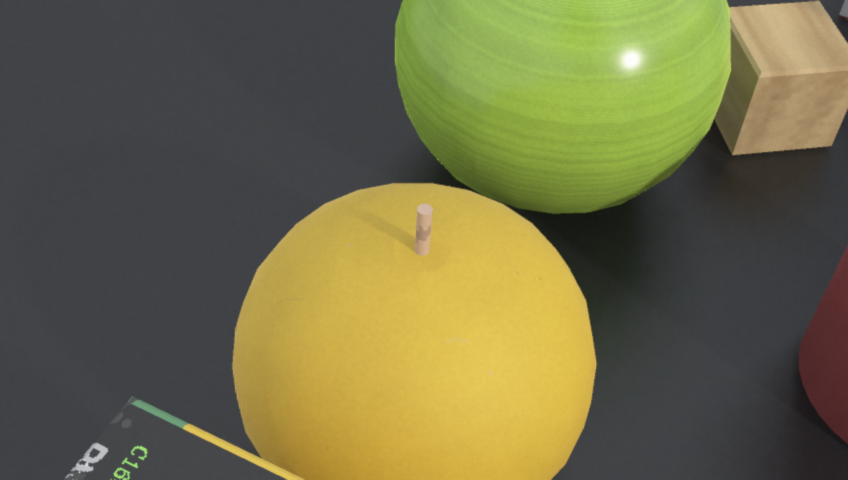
[request] Could you figure out which of pixel (335, 393) and the block @ (783, 79) is farther away?
[reply] the block @ (783, 79)
[request] Could you figure out which of pixel (756, 59) and pixel (610, 56) is farther away?
[reply] pixel (756, 59)
[request] Could you figure out which of pixel (600, 421) and pixel (265, 374) is farther away?
[reply] pixel (600, 421)
[request] Tell me the distance from the camera to pixel (503, 342).
[reply] 18.9 cm
[request] What depth does the camera see pixel (459, 238) at?
[reply] 19.8 cm
